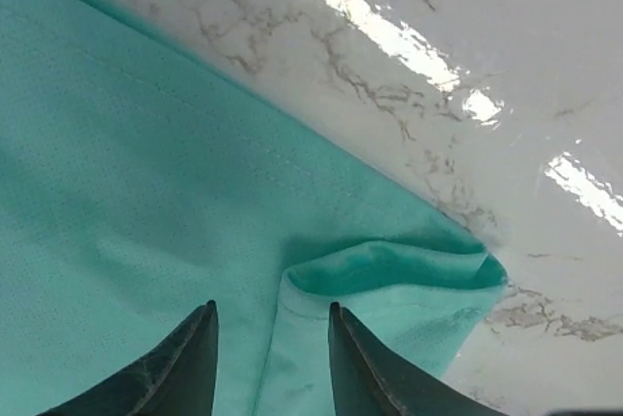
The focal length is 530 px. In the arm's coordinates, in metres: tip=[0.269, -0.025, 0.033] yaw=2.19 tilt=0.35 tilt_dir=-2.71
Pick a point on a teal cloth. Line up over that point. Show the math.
Teal cloth: at (61, 183)
Where the gripper would land: (266, 272)
Error right in the picture ≈ -0.057 m
Error up in the picture ≈ 0.033 m
Picture right, in the arm's axes = (cos(yaw), sin(yaw)) = (cos(2.19), sin(2.19)) = (-0.580, 0.814)
Picture up, in the arm's axes = (-sin(yaw), cos(yaw)) = (-0.814, -0.580)
Move = error right × picture right + error up × picture up = -0.057 × (-0.580, 0.814) + 0.033 × (-0.814, -0.580) = (0.006, -0.066) m
Goal = tip + move = (0.269, -0.025) + (0.006, -0.066) = (0.275, -0.091) m
Distance to move = √(0.006² + (-0.066)²) = 0.066 m
Lined up to begin with (within 0.02 m)? 0.066 ≥ 0.02, so no
